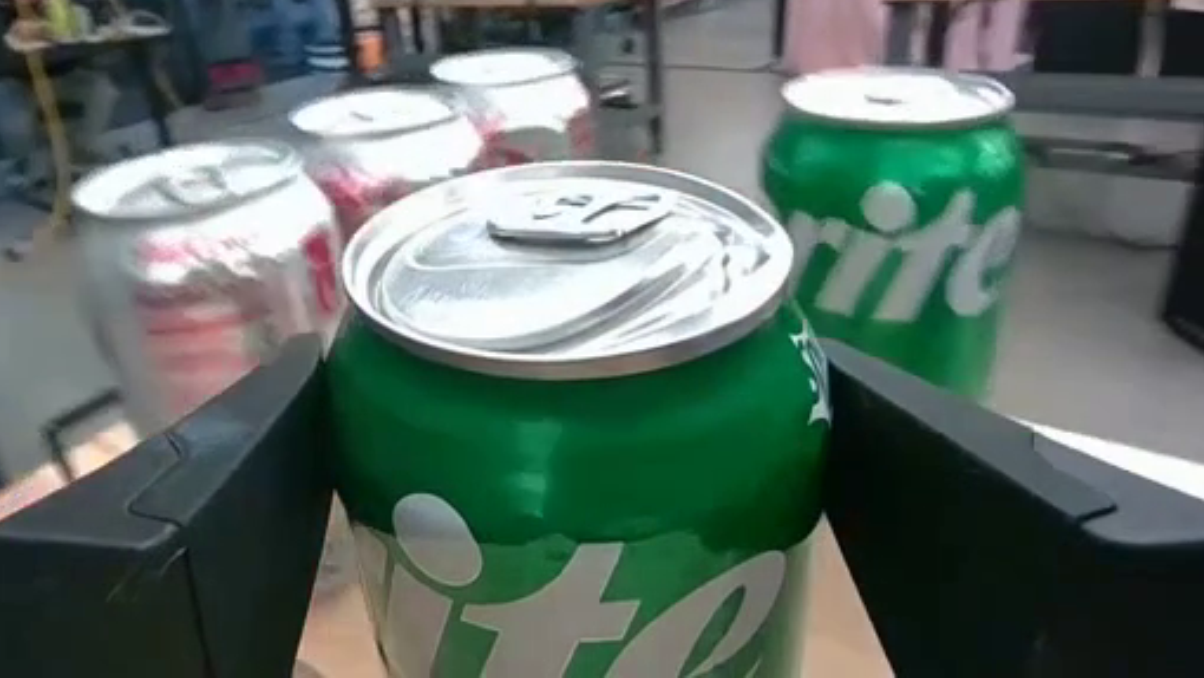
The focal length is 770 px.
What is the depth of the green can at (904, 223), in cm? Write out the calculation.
Actual size ≈ 6.1 cm
Edge pixels: (769, 196), (1016, 246)
Size in the image = √((1016 - 769)² + (246 - 196)²) = 252 px
Depth = focal length × actual size / size in the image = 770 × 6.1 / 252 = 18.6 cm
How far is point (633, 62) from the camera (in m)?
3.54
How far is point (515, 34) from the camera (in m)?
3.41
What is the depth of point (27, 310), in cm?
267.9
